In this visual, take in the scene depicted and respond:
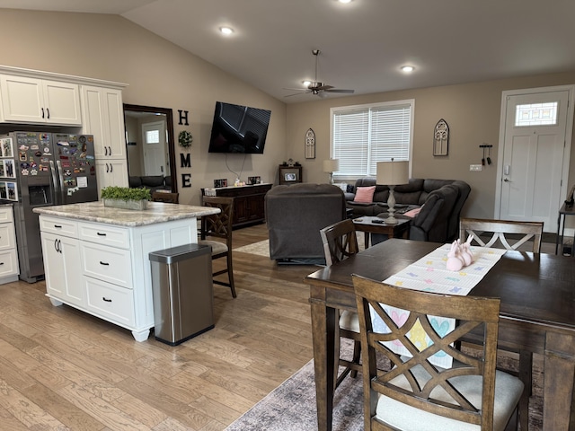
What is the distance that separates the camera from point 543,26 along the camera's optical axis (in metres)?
4.85

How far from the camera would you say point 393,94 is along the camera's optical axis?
7836 millimetres

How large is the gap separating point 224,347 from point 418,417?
1805 mm

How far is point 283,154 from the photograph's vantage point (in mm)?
9383

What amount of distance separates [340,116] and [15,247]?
651 cm

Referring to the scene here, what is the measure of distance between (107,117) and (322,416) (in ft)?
15.9

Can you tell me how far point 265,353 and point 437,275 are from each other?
1.47 m

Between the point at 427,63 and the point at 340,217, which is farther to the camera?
the point at 427,63

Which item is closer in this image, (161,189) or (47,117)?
(47,117)

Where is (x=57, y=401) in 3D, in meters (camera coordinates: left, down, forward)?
(1.31, 1.06, 2.20)

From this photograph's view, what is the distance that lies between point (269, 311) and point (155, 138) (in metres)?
4.15

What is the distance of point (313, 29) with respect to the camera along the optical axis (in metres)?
5.57

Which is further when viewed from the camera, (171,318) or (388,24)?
(388,24)

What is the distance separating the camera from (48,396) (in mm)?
2252

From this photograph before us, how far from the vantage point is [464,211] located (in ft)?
24.0

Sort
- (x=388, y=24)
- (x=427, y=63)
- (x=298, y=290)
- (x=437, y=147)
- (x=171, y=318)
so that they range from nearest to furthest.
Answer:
1. (x=171, y=318)
2. (x=298, y=290)
3. (x=388, y=24)
4. (x=427, y=63)
5. (x=437, y=147)

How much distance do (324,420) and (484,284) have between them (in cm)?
94

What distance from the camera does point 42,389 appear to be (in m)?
2.33

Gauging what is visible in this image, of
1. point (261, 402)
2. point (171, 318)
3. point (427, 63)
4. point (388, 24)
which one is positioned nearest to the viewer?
point (261, 402)

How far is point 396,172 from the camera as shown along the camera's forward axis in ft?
13.5

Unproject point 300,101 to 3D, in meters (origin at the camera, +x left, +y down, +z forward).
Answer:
(-0.30, -2.66, 9.06)

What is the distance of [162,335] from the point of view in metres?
2.89

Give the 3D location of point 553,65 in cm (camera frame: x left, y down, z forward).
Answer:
(-410, -232, 596)
